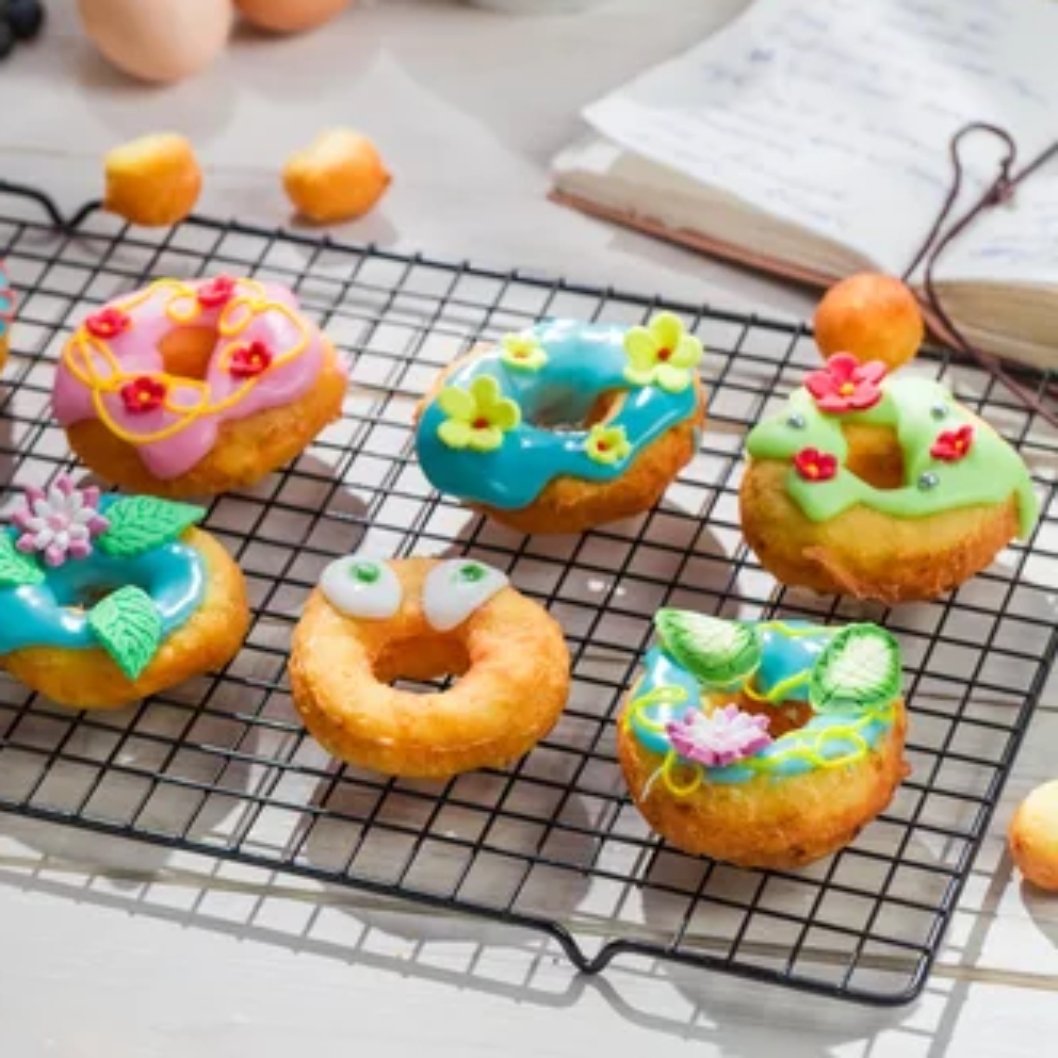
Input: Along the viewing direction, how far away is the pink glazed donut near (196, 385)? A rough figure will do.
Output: 1.3 m.
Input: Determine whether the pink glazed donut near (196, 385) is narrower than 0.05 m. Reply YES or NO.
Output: NO.
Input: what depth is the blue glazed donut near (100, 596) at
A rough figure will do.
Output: 1.3 m.
